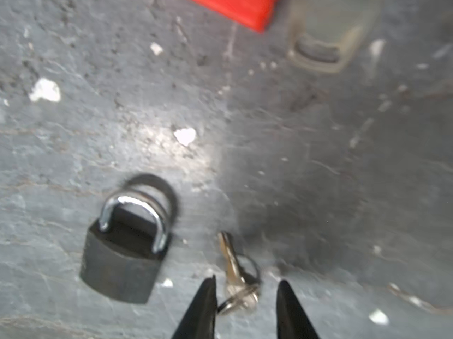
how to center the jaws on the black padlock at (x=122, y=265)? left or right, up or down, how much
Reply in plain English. 4.8cm left and 0.8cm up in the gripper's own frame.
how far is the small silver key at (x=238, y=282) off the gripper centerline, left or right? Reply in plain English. I'd say 0.2cm left.
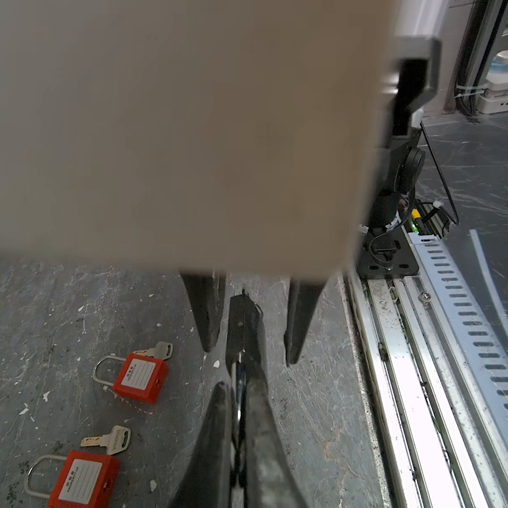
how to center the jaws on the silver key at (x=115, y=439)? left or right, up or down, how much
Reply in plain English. 12.2cm left and 20.8cm down in the gripper's own frame.
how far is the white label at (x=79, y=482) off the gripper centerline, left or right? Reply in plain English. I'd say 13.8cm left.
